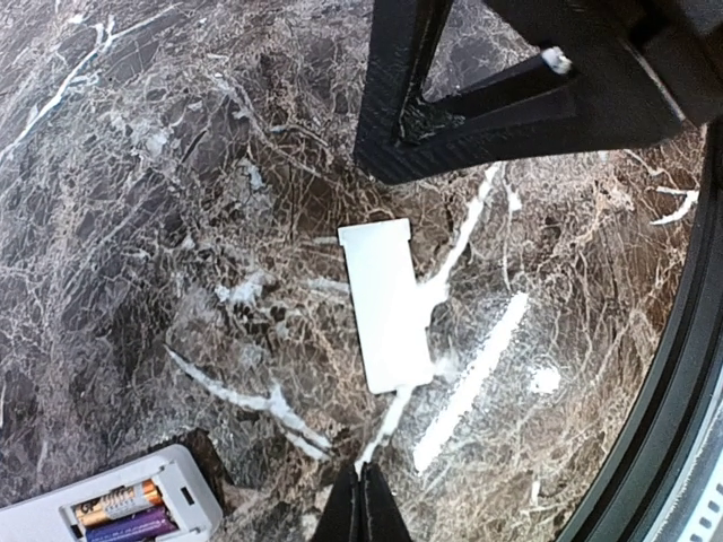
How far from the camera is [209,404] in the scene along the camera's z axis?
0.13m

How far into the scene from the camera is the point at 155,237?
0.469ft

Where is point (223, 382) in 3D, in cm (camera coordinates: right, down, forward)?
(-4.7, 4.0, 13.4)

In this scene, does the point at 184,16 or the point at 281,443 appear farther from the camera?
the point at 184,16

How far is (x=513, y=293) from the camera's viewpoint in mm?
145

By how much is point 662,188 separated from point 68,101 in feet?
1.06

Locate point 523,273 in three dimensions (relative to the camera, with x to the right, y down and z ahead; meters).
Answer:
(0.070, 0.001, 0.147)

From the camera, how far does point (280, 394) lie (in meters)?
0.13

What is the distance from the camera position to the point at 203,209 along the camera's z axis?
0.15 m

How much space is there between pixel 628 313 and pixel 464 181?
0.322 feet

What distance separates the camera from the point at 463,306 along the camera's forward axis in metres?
0.14

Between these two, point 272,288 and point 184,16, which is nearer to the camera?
point 272,288

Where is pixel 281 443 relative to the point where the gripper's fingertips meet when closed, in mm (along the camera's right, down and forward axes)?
(-28, 8, 38)

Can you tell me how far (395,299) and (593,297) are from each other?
8.9cm

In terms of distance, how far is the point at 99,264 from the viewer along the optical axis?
0.14 metres

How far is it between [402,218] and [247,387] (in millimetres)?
87

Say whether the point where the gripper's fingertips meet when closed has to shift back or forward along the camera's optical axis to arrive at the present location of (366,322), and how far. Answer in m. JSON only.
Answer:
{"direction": "forward", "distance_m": 0.048}

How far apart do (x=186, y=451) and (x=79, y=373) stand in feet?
0.19

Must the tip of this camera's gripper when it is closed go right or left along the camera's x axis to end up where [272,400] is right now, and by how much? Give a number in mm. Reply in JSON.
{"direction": "left", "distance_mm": 31}

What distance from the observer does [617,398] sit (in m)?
0.14

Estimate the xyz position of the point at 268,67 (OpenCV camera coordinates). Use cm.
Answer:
(-3.9, -9.5, 16.0)

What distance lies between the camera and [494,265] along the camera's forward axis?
147mm

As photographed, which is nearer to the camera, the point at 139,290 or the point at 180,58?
the point at 139,290

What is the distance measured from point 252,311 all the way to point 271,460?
5.6cm

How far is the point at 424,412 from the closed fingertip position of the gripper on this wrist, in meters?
0.05
